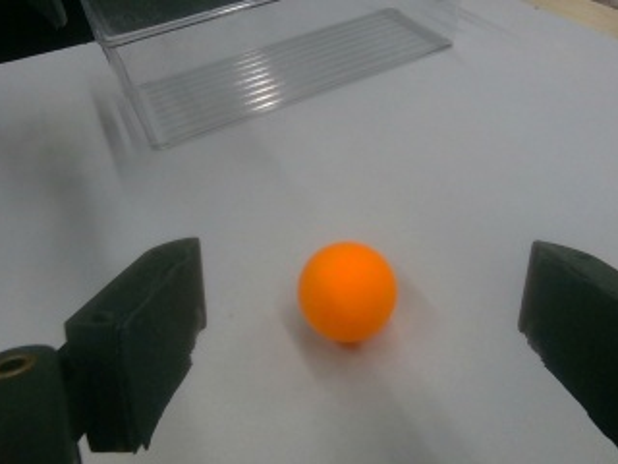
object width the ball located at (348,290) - 3.9 centimeters
